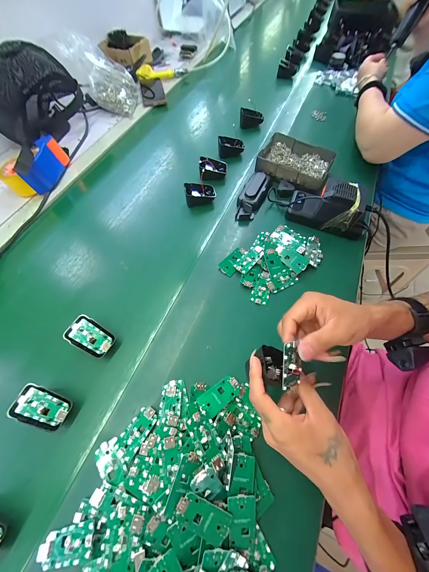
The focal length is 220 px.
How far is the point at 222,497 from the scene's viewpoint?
9.89 inches

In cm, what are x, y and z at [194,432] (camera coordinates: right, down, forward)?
(-2.5, 18.2, 26.8)

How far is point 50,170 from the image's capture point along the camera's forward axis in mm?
527

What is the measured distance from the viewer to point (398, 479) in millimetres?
301

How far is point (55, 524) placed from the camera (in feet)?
0.851

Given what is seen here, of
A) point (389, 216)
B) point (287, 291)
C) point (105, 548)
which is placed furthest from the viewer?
point (389, 216)

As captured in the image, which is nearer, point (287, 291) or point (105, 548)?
point (105, 548)

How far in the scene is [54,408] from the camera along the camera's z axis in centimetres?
30.4

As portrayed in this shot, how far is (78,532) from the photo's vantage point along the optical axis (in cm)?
24.7

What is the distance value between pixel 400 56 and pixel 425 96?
3.451 feet

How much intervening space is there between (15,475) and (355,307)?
503mm

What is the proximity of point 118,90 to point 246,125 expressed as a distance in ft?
1.334

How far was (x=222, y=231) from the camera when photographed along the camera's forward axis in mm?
450

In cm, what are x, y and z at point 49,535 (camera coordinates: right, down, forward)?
(-19.4, 29.3, 25.4)

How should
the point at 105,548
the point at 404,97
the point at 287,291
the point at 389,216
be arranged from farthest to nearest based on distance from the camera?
the point at 389,216 > the point at 404,97 > the point at 287,291 > the point at 105,548

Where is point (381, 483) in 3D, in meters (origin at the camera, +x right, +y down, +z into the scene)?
(0.235, 0.277, 0.303)

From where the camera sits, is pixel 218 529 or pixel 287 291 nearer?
pixel 218 529

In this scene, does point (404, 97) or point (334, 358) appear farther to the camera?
point (404, 97)

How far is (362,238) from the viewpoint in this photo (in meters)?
0.436

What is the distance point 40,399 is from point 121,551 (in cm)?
20.3

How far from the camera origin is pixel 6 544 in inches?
10.20

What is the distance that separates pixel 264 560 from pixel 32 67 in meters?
1.082

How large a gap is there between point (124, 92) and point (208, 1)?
599 mm
